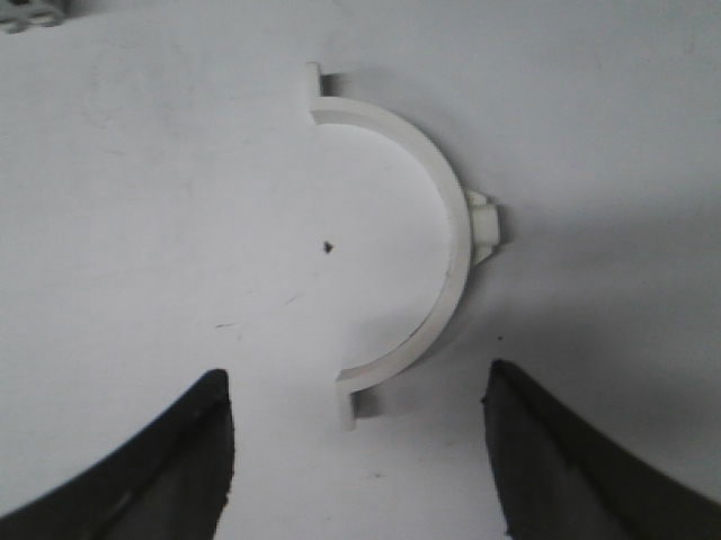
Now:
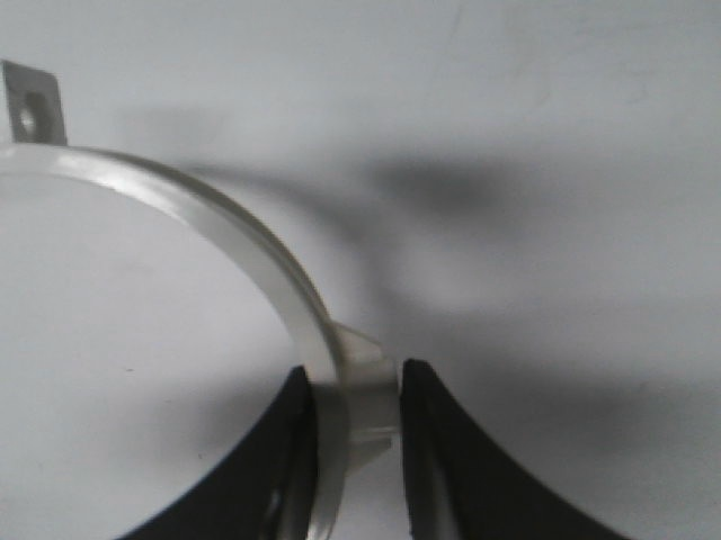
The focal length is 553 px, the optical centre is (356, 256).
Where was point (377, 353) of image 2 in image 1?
moved
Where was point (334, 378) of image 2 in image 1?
moved
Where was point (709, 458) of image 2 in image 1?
[35, 407]
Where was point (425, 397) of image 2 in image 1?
on the gripper
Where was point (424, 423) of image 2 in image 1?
on the gripper
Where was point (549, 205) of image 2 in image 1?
out of view
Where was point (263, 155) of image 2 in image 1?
out of view
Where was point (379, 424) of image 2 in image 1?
on the gripper
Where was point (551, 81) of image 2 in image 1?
out of view
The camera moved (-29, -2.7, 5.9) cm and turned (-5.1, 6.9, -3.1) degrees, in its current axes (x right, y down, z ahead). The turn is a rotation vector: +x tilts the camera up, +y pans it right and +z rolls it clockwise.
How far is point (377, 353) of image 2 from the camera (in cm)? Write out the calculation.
Match in image 1: it moved, so can't triangulate
Estimated depth ≈ 11.0 cm
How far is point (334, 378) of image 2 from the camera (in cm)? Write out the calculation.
Match in image 1: it moved, so can't triangulate
Estimated depth ≈ 10.2 cm
